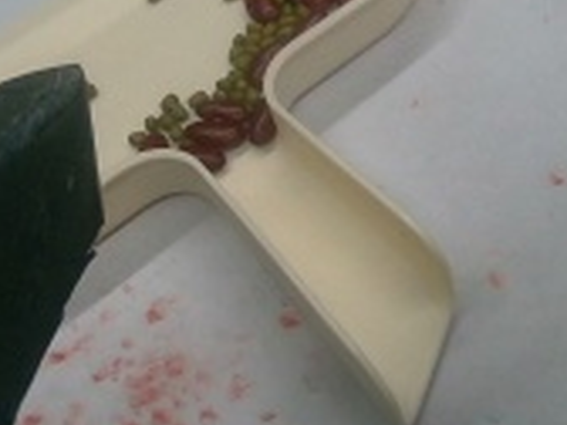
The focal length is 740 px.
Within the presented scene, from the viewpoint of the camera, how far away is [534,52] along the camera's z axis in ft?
0.616

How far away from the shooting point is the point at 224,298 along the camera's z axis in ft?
0.573

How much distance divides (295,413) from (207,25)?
0.125 meters

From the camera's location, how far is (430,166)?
179mm

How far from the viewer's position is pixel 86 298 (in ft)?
0.608

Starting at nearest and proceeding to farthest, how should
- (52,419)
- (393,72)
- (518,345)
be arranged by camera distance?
(518,345) < (52,419) < (393,72)

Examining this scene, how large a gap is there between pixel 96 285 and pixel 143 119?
0.052 m

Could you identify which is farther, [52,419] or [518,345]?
[52,419]

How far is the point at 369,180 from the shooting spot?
179 millimetres

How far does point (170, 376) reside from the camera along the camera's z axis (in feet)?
0.554

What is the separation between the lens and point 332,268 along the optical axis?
0.562 ft

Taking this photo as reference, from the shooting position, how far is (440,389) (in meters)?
0.151

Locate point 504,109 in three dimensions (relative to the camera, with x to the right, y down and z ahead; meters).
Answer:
(0.056, -0.026, 0.181)

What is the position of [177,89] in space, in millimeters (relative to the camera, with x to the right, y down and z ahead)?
(-31, -36, 215)

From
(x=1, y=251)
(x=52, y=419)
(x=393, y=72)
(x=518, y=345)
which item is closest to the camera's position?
(x=1, y=251)

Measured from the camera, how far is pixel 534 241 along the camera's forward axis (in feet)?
0.530

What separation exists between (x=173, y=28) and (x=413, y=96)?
0.273 ft

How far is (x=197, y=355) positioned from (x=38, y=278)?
82 mm

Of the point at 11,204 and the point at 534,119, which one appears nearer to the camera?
the point at 11,204

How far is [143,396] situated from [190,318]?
0.020 m

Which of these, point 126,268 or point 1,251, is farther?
point 126,268

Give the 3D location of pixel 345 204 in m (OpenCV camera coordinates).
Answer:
(0.015, -0.002, 0.179)
